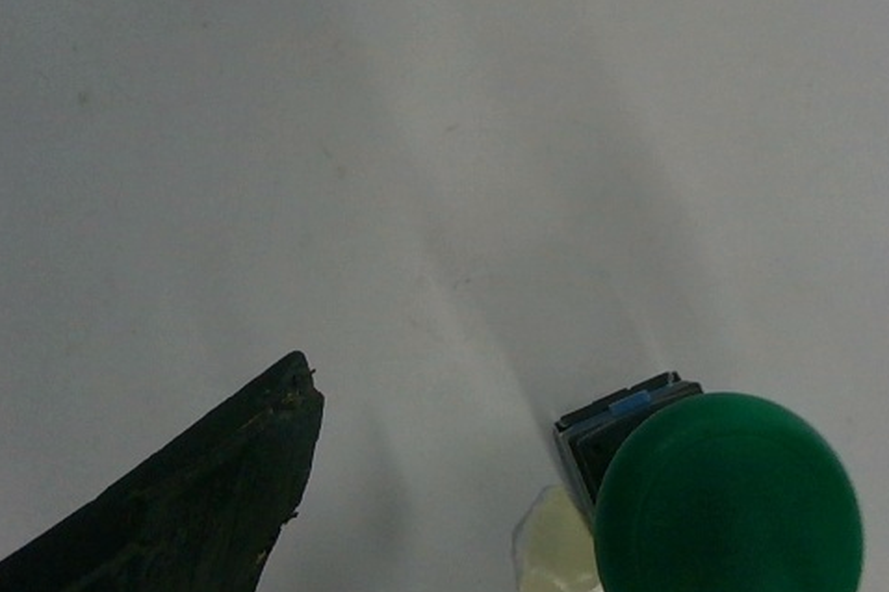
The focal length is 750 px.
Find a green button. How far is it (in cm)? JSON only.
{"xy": [728, 520], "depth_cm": 9.7}
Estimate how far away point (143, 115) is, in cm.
18.5
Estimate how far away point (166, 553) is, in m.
0.070
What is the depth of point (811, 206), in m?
0.191
